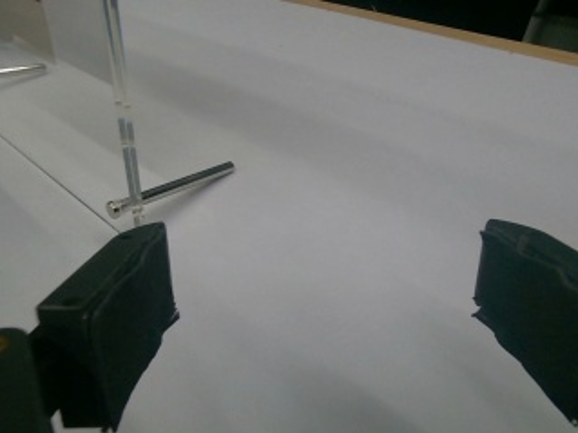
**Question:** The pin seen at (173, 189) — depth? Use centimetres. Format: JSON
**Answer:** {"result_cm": 19.6}

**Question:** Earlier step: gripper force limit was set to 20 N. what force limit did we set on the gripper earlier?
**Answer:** The gripper force limit was set to 20 N.

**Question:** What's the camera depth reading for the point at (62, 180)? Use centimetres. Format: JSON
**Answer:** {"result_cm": 20.7}

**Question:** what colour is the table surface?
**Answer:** white or light grey

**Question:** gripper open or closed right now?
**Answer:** open

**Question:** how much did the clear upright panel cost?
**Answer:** can't tell from the photo

